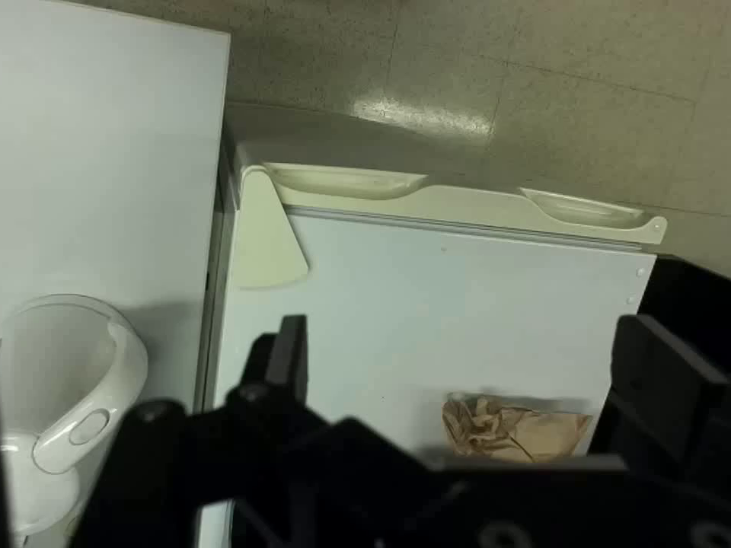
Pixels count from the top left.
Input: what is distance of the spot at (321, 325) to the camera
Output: 59.5 centimeters
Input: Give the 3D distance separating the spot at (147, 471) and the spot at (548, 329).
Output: 61.8 centimeters
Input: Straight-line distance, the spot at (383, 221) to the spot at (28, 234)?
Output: 40.4 centimeters
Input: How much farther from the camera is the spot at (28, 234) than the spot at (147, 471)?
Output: 53.7 centimeters
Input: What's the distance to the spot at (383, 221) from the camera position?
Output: 56.8 centimeters
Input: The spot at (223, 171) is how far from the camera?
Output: 67.5 centimeters
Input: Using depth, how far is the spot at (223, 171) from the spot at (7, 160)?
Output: 22.6 centimeters
